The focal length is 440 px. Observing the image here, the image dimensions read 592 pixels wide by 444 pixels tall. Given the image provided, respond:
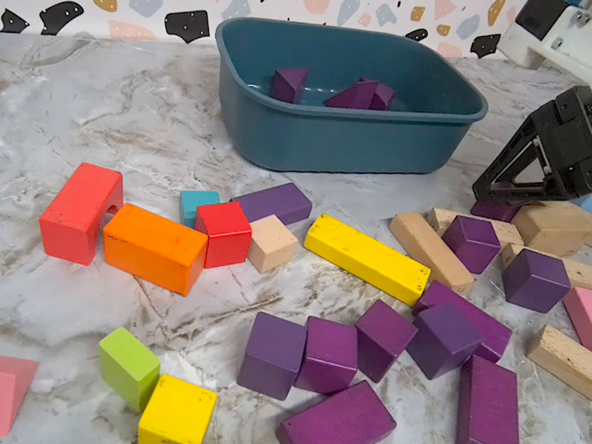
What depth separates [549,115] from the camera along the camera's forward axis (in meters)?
0.342

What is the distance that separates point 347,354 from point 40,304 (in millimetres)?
172

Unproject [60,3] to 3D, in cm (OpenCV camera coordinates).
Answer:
(-26.6, -22.6, 49.8)

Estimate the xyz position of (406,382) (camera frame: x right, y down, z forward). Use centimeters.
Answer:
(6.6, 9.2, 26.8)

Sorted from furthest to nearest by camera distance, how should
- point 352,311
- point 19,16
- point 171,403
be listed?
point 19,16
point 352,311
point 171,403

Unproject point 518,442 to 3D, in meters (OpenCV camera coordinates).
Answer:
(0.128, 0.121, 0.260)

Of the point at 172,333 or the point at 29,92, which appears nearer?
the point at 172,333

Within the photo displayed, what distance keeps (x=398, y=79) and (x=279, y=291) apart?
326mm

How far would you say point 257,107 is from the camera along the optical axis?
0.352 meters

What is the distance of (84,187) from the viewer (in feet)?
0.870

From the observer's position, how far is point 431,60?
499 mm

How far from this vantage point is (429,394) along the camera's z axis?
0.266m

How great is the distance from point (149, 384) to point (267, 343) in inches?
2.42

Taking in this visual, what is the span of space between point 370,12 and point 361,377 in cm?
55.9

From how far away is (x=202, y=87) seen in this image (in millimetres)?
451

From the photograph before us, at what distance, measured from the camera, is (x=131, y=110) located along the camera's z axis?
1.286 feet

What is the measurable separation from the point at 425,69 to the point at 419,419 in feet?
1.195

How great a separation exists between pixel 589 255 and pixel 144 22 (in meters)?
0.529

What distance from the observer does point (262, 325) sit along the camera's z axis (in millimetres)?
230

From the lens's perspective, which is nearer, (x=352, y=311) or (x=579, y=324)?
(x=352, y=311)

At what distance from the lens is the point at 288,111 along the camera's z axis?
347 mm

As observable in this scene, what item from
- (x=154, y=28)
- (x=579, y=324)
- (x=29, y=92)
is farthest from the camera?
(x=154, y=28)
